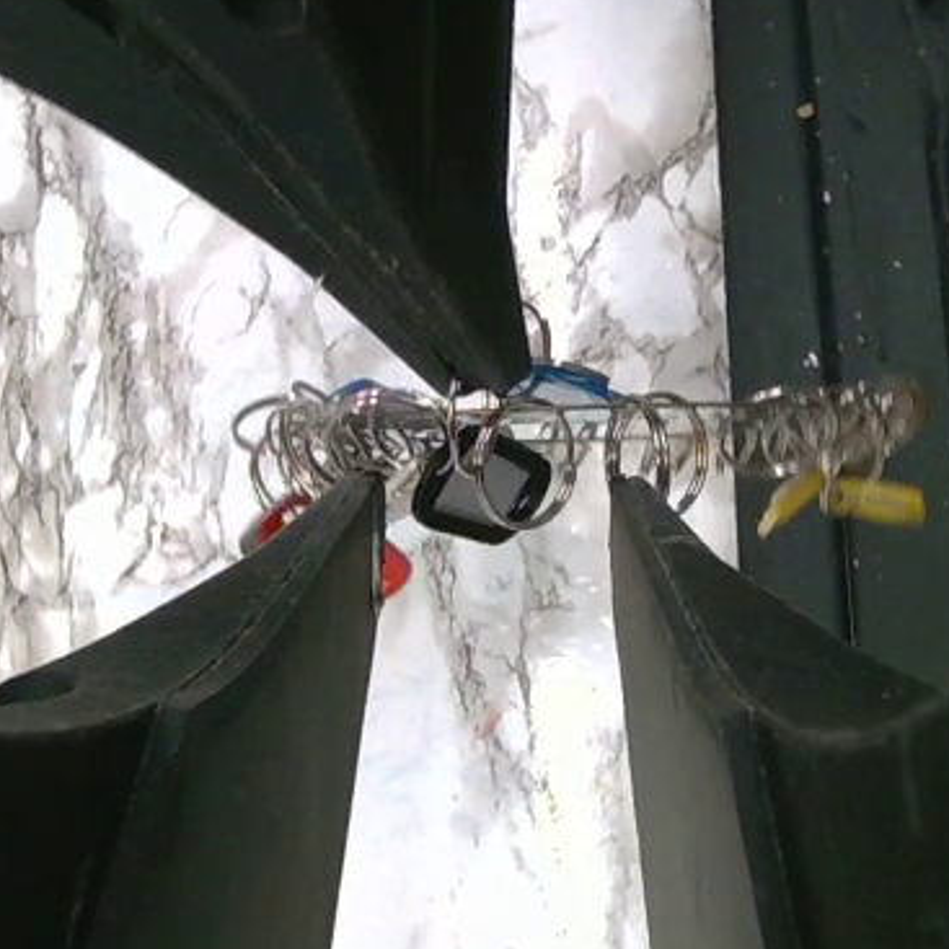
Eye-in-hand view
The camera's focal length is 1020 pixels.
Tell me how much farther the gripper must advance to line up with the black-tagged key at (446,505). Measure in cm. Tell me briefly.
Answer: Looks like 1.4 cm.
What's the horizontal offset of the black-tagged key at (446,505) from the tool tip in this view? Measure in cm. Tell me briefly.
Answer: It comes to 0.9 cm to the left.
